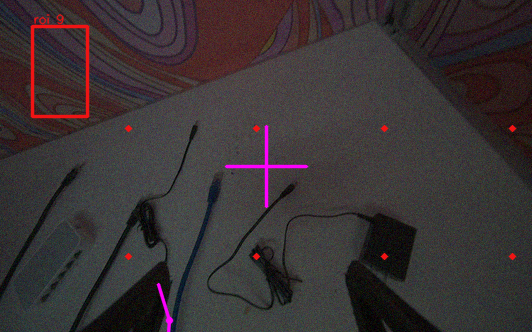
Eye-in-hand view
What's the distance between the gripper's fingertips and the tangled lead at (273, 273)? About 129 mm
